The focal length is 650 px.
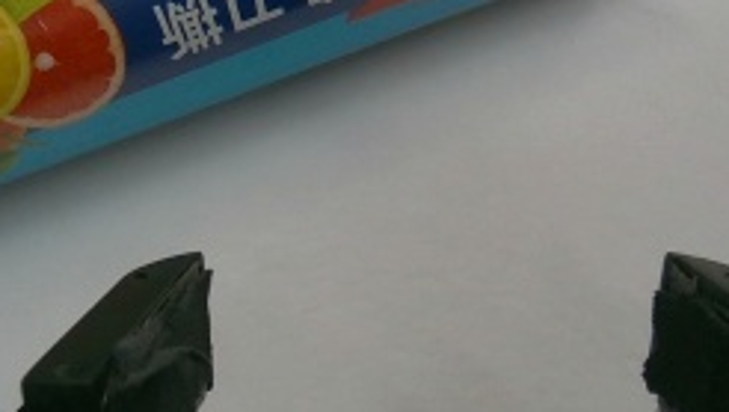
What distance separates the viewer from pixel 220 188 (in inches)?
7.31

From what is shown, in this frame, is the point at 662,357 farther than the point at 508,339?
No

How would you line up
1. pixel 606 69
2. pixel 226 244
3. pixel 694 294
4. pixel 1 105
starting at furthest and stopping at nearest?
pixel 606 69 → pixel 226 244 → pixel 1 105 → pixel 694 294

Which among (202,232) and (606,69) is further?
(606,69)

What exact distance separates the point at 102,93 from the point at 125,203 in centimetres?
3.4

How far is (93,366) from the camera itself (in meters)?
0.07

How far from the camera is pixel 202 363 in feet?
0.31

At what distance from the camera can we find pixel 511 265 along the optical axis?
17.2 cm

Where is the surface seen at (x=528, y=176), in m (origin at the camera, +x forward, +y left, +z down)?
(0.189, -0.048, -0.008)

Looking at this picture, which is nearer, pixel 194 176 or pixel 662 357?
pixel 662 357

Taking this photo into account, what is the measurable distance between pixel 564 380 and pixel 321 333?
0.06 m

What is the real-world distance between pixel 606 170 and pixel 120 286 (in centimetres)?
14.9

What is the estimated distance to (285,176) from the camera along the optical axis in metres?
0.19

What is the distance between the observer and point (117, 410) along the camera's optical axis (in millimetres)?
67

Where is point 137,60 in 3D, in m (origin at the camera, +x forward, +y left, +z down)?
(0.163, 0.056, -0.036)

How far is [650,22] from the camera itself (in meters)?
0.23

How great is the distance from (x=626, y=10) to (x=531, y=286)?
121mm

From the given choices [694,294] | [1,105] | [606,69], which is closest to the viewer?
[694,294]

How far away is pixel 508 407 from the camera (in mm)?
149

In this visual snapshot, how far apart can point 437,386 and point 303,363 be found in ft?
0.11

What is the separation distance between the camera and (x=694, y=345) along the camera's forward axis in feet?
0.28

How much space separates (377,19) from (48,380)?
0.491ft

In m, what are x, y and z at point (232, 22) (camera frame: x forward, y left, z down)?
(0.169, 0.034, -0.047)
